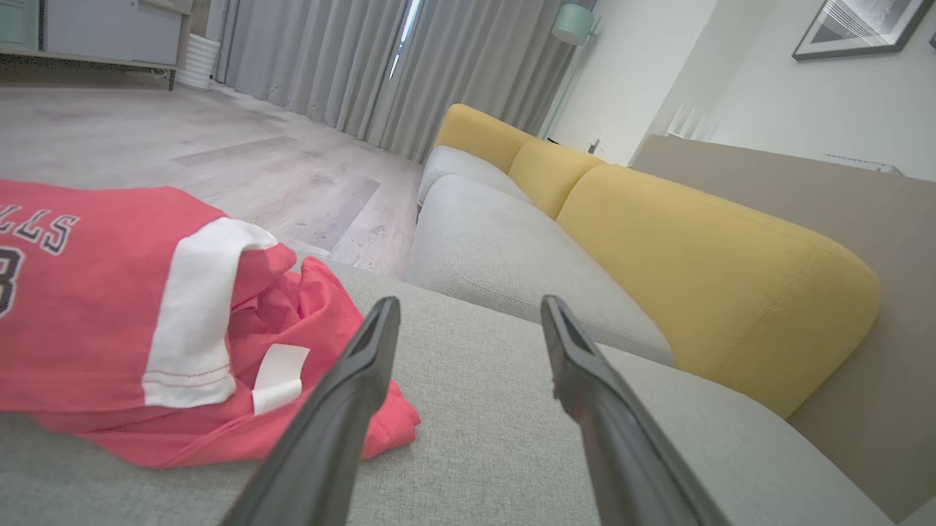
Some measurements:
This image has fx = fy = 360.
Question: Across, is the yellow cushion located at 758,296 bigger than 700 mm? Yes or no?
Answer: no

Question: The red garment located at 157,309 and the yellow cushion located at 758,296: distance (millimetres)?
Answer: 908

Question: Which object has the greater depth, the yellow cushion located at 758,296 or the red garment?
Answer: yellow cushion

